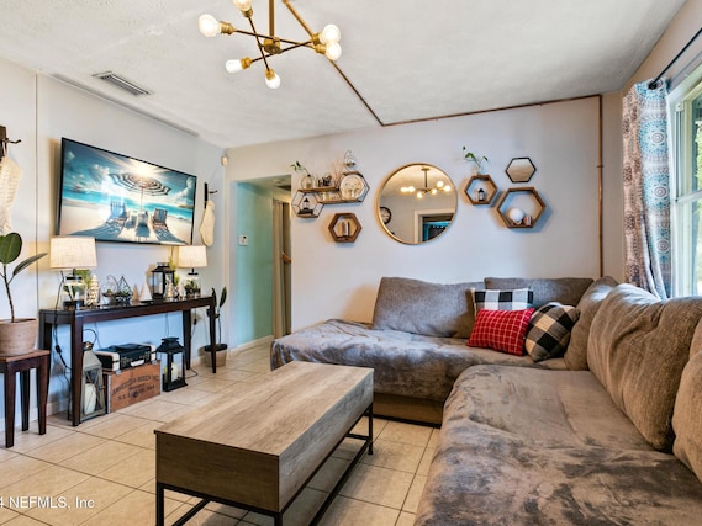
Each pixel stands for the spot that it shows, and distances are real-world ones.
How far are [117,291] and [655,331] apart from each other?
3.54 metres

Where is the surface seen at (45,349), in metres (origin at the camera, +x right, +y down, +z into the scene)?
(-2.18, 0.62, 2.69)

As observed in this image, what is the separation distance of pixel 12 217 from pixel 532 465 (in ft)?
10.8

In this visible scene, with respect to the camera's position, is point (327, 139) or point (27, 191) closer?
point (27, 191)

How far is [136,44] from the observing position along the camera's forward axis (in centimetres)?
231

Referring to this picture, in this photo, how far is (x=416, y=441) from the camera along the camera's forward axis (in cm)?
228

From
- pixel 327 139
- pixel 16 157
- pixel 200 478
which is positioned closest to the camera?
pixel 200 478

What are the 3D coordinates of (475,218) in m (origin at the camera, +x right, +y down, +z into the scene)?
(1.12, -0.40, 3.37)

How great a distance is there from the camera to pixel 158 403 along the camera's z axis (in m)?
2.94

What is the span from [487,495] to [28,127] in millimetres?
3453

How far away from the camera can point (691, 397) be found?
992mm

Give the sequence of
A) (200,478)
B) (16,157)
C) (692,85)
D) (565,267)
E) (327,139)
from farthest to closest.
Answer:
(327,139)
(565,267)
(16,157)
(692,85)
(200,478)

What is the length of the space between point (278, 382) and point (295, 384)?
0.32 feet

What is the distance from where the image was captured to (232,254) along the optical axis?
4465 millimetres

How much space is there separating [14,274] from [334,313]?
252cm

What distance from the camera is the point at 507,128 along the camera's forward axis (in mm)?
3264

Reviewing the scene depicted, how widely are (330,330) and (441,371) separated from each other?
3.53ft

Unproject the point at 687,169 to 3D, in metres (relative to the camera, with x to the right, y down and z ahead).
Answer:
(1.84, -0.51, 2.03)

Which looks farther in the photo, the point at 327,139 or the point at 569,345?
the point at 327,139

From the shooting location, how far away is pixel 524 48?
2.34m

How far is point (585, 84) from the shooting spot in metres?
2.82

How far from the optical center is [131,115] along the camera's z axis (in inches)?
131

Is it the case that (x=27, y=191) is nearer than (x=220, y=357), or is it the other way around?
(x=27, y=191)
